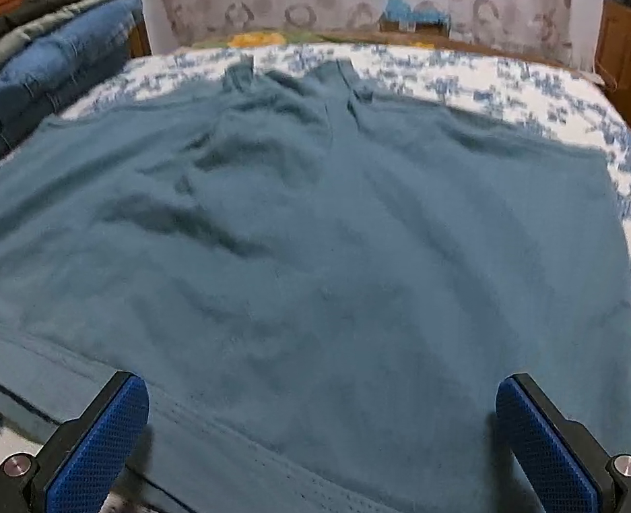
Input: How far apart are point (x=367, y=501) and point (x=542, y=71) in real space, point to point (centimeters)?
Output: I'd say 43.0 centimeters.
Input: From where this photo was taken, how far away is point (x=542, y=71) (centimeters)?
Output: Estimated at 36.0 centimeters.
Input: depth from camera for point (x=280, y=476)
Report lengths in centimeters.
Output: 10.7 centimeters or so.
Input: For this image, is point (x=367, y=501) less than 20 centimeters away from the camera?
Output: Yes.
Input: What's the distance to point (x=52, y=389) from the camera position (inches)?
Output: I'd say 5.0 inches.
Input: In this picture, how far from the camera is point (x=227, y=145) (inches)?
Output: Depth: 9.5 inches.
